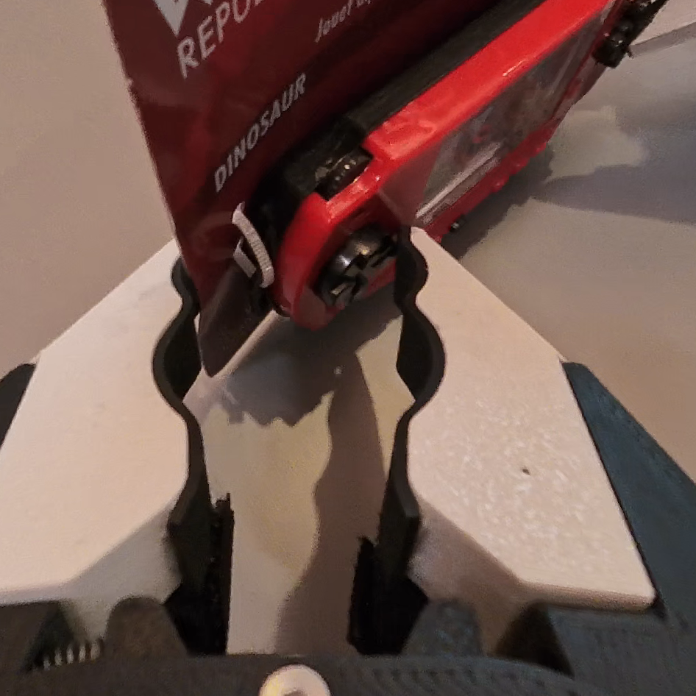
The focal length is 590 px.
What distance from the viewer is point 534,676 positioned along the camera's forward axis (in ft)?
0.18

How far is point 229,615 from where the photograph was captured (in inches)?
6.86

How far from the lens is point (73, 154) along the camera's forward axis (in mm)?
216

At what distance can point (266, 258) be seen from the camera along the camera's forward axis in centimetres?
12.7

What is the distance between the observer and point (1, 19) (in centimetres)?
23.4

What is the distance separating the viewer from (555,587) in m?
0.07

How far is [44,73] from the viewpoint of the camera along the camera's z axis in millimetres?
228

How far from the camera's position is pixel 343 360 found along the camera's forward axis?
203 millimetres

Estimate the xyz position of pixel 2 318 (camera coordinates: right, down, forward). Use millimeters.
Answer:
(-118, -11, 192)

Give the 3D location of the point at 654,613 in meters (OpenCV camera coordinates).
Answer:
(0.030, 0.026, 0.066)

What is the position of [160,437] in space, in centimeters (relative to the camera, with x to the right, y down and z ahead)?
(-2.5, 1.1, 7.9)

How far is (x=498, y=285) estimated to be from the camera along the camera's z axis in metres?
0.22
